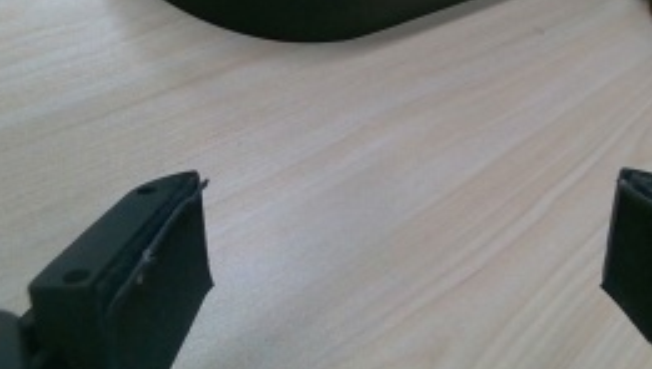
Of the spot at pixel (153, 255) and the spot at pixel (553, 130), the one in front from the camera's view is the spot at pixel (153, 255).
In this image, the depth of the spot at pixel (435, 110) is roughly 218 mm.
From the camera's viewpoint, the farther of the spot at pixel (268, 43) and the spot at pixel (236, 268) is the spot at pixel (268, 43).
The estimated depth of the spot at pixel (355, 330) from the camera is 160 mm.
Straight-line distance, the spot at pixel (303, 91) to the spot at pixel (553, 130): 111 mm.
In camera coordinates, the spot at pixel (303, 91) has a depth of 205 mm.
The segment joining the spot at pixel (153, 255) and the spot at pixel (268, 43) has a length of 149 mm.
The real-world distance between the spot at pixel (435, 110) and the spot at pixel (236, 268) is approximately 106 mm.
